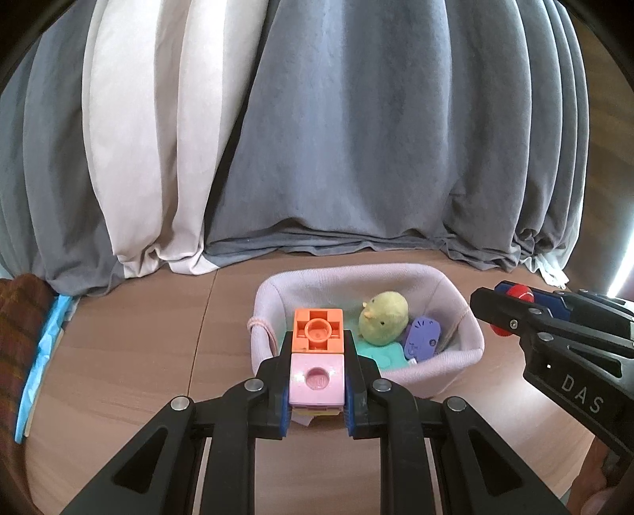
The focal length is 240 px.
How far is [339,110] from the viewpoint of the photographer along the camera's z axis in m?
0.36

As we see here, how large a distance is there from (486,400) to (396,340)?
17.1 cm

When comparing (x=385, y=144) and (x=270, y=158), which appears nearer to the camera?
(x=270, y=158)

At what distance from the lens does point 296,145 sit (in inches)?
13.22

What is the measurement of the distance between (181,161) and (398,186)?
393 mm

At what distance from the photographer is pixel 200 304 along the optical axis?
392 mm

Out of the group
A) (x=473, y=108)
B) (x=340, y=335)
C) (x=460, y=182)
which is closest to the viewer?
(x=340, y=335)

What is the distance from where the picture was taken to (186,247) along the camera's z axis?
442 mm

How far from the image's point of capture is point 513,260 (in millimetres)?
460

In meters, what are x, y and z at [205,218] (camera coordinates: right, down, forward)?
(-0.225, -0.114, 0.447)

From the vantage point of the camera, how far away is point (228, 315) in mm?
375

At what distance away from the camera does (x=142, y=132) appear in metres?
0.25

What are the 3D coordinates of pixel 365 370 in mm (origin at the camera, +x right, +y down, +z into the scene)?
(18, 35, 83)

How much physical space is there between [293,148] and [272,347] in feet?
0.93

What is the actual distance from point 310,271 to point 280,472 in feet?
0.77

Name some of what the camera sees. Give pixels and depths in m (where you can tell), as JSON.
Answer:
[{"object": "blue strip", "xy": [43, 353]}, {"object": "wooden table", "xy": [130, 357], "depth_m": 0.289}, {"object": "fuzzy yellow-green plush chick", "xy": [383, 323], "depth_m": 0.255}, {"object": "purple rounded toy", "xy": [422, 339], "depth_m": 0.269}]

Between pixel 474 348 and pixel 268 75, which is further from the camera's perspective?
pixel 268 75

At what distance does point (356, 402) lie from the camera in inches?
2.70
